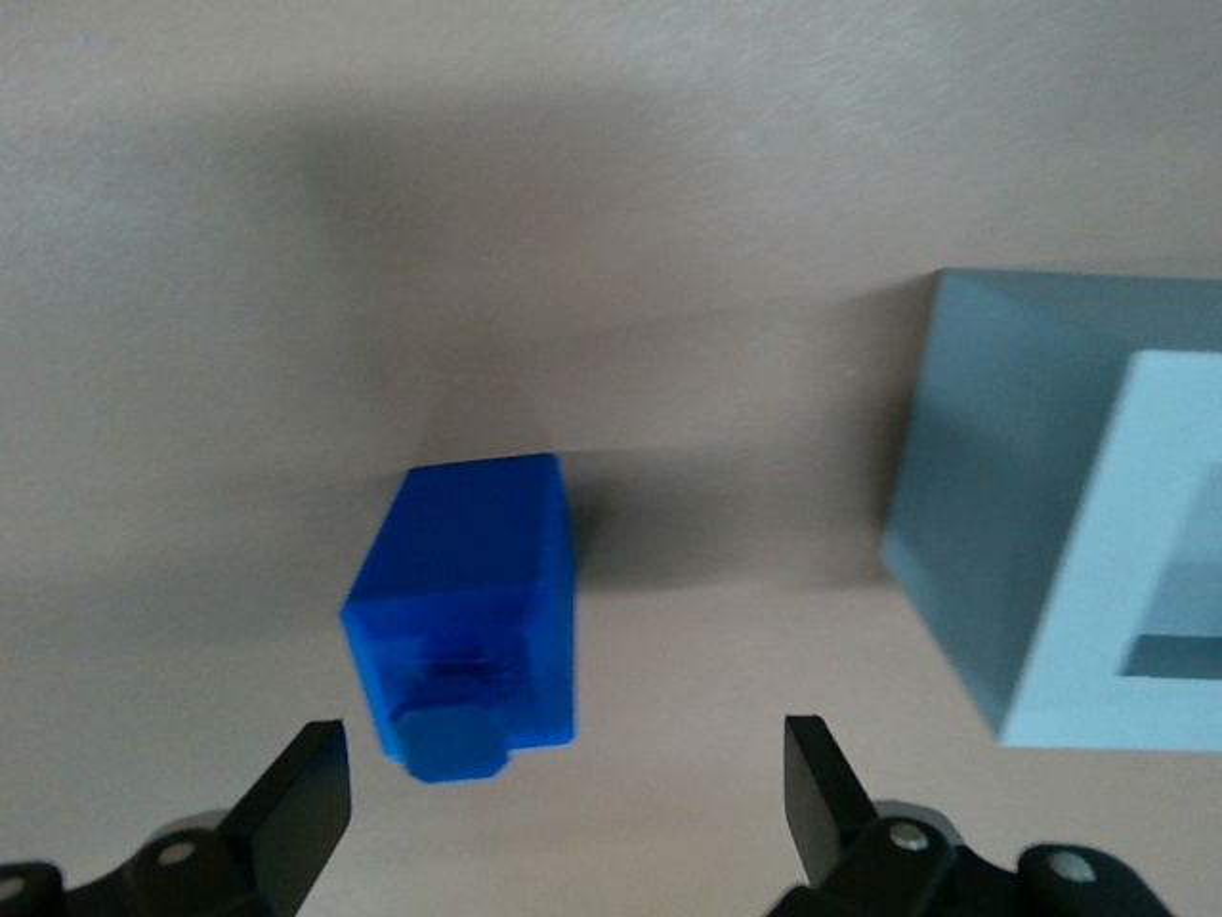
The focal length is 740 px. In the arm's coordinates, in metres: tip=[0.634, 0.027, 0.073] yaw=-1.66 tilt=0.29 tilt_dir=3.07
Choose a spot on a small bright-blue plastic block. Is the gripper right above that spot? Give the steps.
Small bright-blue plastic block: at (455, 616)
Spot straight below the gripper: (576, 670)
Offset right in the image ≈ -0.024 m
Offset up in the image ≈ 0.020 m
Image right, in the arm's axes = (cos(yaw), sin(yaw)) = (cos(-1.66), sin(-1.66)) = (-0.089, -0.996)
Image up, in the arm's axes = (-sin(yaw), cos(yaw)) = (0.996, -0.089)
Move = offset right × image right + offset up × image up = -0.024 × (-0.089, -0.996) + 0.020 × (0.996, -0.089) = (0.022, 0.022) m
New position = tip + move = (0.634, 0.027) + (0.022, 0.022) = (0.656, 0.049) m
Length of the move = √(0.022² + 0.022²) = 0.031 m
Lined up (within 0.02 m)? 0.031 ≥ 0.02, so no
